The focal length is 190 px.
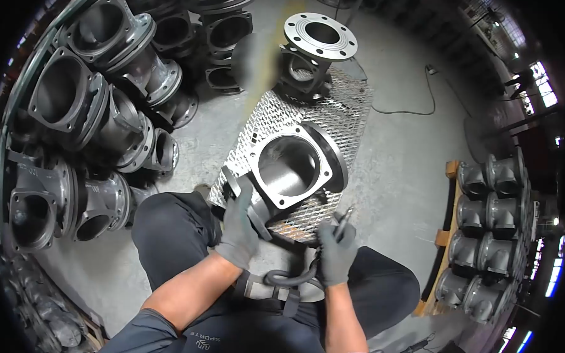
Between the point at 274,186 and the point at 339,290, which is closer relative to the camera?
the point at 339,290

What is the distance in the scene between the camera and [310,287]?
2.346ft

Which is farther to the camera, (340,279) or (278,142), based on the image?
(278,142)

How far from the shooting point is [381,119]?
932 mm

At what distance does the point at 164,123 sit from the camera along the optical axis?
2.346 feet

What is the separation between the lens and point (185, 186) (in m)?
0.76

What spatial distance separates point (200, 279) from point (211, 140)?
64.9cm

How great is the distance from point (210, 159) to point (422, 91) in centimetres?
150.3

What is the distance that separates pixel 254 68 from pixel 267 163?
0.65 metres

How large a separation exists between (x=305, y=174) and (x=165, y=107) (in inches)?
23.31

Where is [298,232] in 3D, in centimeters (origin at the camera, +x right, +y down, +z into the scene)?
(5.2, 17.9, 59.5)

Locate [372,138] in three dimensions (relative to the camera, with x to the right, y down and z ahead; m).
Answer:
(0.463, -0.197, 0.903)

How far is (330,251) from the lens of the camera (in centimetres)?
35.4

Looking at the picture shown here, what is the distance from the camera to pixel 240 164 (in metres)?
0.59

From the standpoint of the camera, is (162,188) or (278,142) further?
(162,188)

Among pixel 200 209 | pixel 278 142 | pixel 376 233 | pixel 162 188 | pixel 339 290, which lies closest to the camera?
pixel 339 290

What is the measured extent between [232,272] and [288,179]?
316 millimetres

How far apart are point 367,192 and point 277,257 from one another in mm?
515

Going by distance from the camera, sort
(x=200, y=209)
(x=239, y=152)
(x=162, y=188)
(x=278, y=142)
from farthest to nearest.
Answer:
(x=162, y=188)
(x=239, y=152)
(x=200, y=209)
(x=278, y=142)

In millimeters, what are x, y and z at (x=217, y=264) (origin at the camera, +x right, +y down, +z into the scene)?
(-114, 155, 300)

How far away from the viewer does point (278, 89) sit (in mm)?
648

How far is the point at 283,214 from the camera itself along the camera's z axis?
591 millimetres

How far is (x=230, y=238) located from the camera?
0.32 metres
